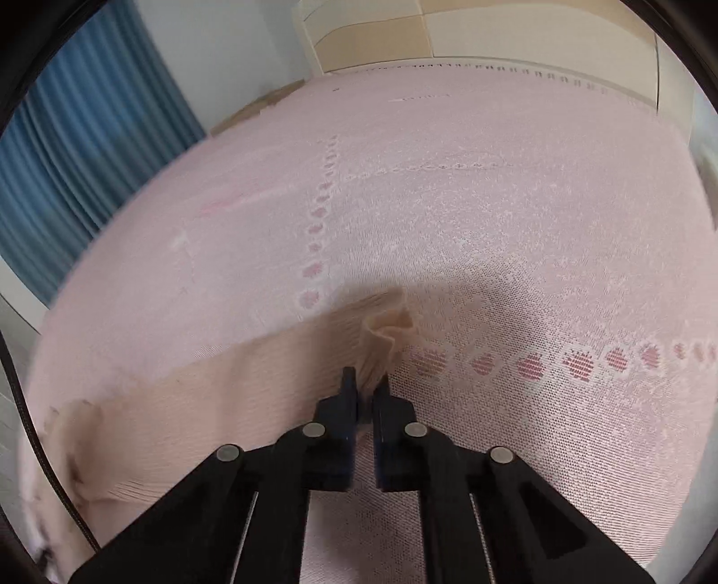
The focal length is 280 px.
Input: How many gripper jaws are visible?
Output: There are two gripper jaws.
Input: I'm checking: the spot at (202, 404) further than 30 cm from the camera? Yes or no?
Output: No.
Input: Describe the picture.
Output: A black two-jaw gripper is at a piece of beige fabric lying on a pale pink cover, with a blue curtain and a cream and tan panel behind.
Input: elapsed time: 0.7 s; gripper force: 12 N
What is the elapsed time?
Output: 0.7 s
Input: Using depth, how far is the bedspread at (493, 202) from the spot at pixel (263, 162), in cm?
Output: Around 35.1 cm.
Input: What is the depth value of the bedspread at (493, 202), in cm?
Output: Around 17.5 cm.
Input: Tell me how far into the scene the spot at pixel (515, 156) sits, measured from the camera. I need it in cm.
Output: Around 20.5 cm.
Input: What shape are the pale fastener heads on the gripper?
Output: Round
